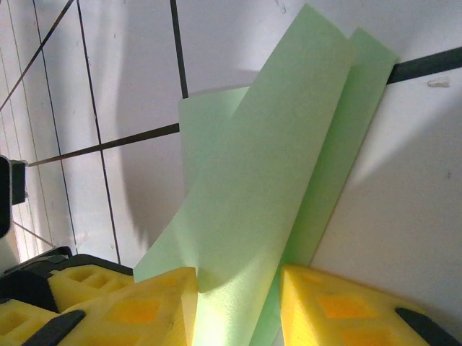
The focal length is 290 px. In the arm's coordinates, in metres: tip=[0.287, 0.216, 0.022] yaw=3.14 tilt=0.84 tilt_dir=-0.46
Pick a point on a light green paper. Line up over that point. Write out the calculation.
Light green paper: pixel (229, 228)
Where the gripper would land: (237, 281)
Offset right in the image ≈ 0.000 m
Offset up in the image ≈ 0.019 m
Image right, in the arm's axes = (cos(yaw), sin(yaw)) = (cos(3.14), sin(3.14)) = (-1.000, 0.002)
Image up, in the arm's axes = (-sin(yaw), cos(yaw)) = (-0.002, -1.000)
Move = offset right × image right + offset up × image up = 0.000 × (-1.000, 0.002) + 0.019 × (-0.002, -1.000) = (0.000, -0.019) m
Goal = tip + move = (0.287, 0.216) + (0.000, -0.019) = (0.287, 0.197) m
Length of the move = √(0.000² + (-0.019)²) = 0.019 m
Lined up to begin with (within 0.02 m)? 0.019 < 0.02, so yes
